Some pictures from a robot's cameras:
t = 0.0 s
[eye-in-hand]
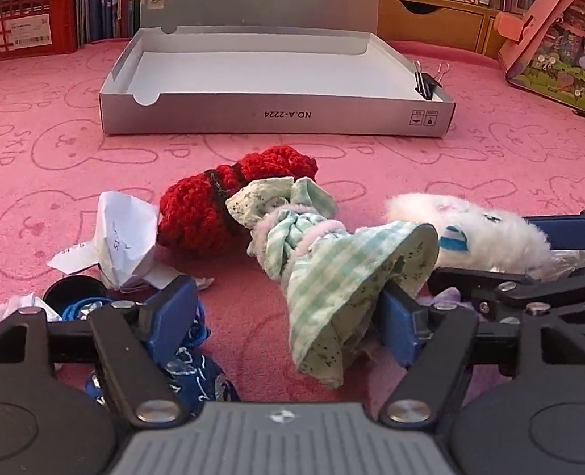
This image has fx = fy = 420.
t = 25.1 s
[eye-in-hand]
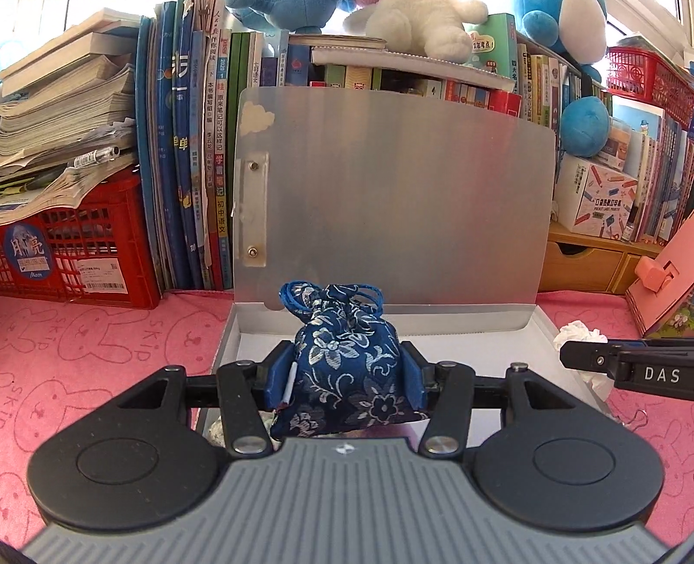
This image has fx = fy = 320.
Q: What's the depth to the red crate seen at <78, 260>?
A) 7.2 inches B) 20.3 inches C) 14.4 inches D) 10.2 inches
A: D)
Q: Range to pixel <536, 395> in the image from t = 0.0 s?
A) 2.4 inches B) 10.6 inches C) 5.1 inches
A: A)
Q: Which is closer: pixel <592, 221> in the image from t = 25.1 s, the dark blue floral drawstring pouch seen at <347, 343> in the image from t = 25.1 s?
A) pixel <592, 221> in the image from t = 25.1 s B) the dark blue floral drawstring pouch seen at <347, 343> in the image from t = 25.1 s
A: B)
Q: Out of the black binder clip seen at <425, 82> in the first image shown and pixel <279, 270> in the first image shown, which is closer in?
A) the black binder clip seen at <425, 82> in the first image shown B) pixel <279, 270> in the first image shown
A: B)
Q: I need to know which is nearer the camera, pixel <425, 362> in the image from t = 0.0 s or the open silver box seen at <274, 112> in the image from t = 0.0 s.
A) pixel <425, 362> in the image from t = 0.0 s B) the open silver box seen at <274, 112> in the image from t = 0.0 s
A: A)
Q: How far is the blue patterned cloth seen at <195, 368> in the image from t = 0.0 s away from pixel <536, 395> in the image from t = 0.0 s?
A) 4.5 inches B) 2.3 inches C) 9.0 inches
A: A)
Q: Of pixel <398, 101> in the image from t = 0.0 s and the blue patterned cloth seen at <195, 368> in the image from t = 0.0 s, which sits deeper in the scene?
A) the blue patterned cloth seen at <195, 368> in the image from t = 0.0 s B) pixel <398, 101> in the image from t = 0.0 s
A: B)
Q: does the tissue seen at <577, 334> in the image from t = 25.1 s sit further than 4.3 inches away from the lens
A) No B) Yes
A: B)
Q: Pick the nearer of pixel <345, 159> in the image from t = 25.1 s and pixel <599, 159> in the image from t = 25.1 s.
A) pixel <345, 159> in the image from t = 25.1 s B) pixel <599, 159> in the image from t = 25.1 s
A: A)
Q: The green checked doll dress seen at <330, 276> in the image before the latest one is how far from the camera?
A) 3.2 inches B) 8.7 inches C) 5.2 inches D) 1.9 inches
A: C)
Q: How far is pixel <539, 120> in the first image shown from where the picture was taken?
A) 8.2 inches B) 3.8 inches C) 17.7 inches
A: C)
